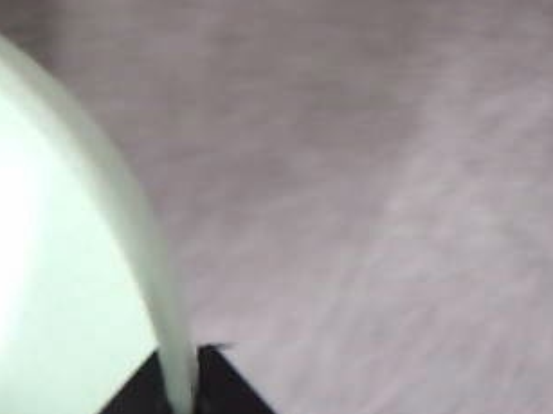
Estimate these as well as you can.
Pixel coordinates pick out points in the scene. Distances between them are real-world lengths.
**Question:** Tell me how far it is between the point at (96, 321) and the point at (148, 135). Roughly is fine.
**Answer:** 3 inches

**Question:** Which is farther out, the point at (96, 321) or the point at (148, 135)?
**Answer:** the point at (148, 135)

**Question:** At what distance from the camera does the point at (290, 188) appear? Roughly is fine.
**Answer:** 8 inches

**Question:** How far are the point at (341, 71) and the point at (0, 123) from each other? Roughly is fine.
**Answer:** 4 inches

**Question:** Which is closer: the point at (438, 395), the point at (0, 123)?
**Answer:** the point at (0, 123)

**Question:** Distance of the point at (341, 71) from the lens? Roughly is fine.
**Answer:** 8 inches

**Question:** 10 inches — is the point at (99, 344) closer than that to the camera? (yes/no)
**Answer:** yes

